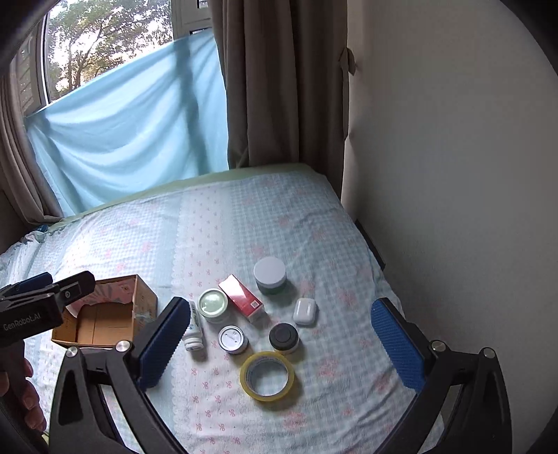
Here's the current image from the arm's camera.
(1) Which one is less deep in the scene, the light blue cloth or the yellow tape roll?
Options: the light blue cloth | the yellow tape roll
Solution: the yellow tape roll
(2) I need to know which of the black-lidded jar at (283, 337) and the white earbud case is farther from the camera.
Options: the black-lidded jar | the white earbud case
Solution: the white earbud case
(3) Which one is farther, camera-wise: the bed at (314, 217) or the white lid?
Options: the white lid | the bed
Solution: the bed
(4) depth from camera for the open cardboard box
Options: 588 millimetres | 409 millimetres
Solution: 409 millimetres
